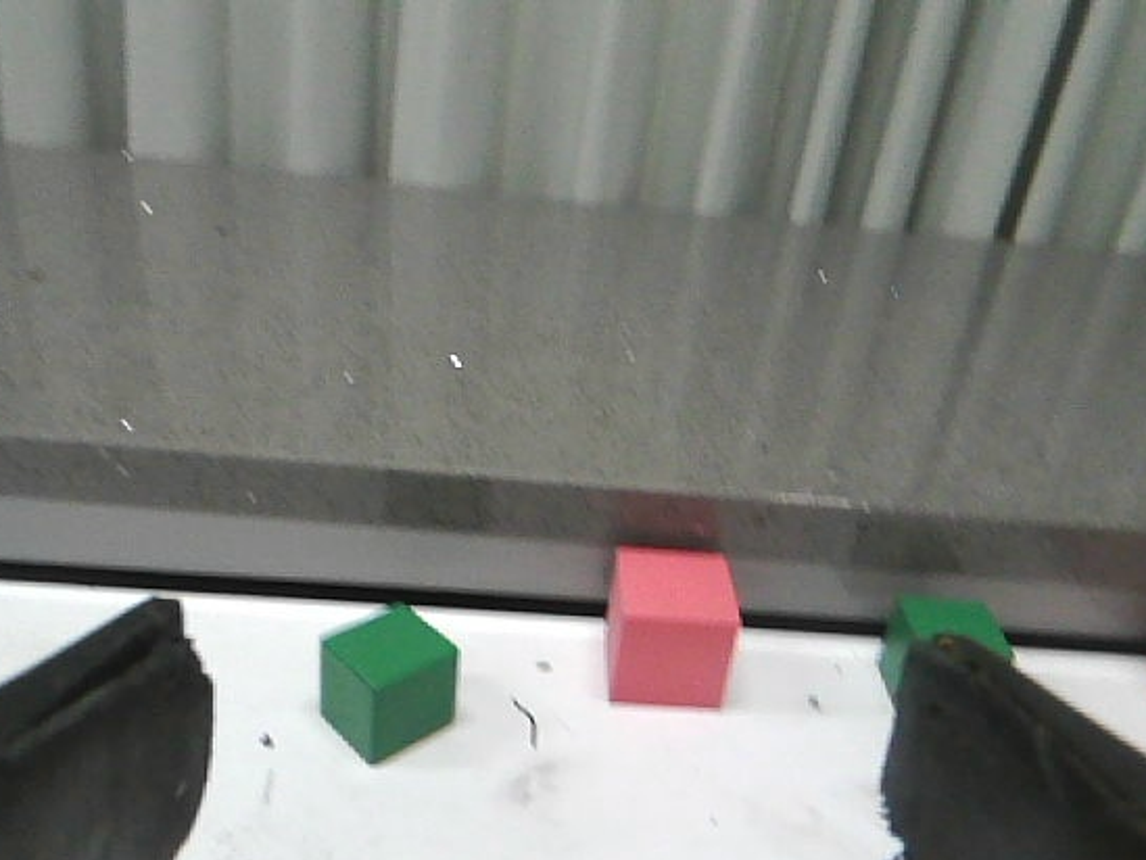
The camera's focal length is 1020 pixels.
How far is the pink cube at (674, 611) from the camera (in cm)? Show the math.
Physical size ≈ 8.0 cm
Endpoints: (668, 704), (678, 552)
Size in the image = √((678 − 668)² + (704 − 552)²) = 152 px
Depth = focal length × physical size ÷ size in the image = 1020 × 8.0 ÷ 152 = 53.7 cm
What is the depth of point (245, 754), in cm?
48.2
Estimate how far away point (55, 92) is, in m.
1.095
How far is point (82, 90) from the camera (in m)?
1.111
